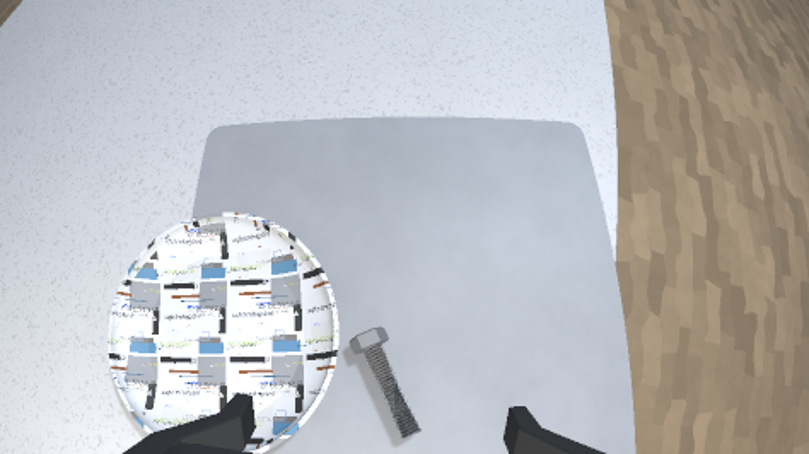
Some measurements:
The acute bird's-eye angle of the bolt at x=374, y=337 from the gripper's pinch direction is 63 degrees.
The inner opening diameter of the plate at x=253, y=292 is 19.0 cm.
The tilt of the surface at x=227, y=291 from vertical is 90 degrees.
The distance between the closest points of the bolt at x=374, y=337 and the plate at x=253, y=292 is 1.1 cm.
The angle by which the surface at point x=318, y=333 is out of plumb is 60 degrees.
